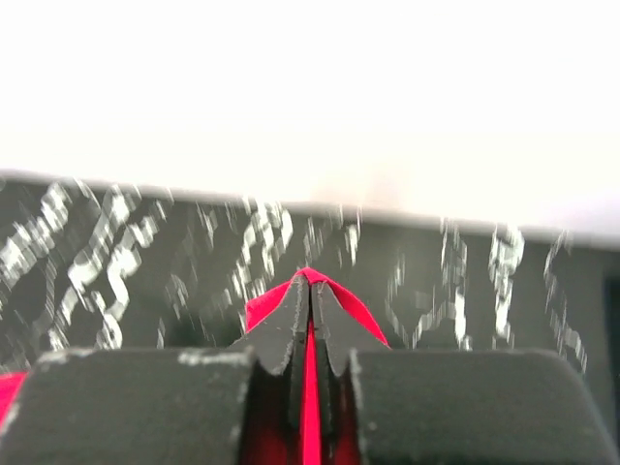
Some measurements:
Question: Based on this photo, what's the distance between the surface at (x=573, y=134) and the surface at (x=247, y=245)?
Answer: About 10.4 inches

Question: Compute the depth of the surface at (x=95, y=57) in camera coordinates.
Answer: About 8.6 inches

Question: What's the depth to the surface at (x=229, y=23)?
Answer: About 7.1 inches

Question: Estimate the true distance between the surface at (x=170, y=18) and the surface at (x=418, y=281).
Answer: About 10.2 inches

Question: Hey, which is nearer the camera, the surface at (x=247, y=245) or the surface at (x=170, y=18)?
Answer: The surface at (x=170, y=18)

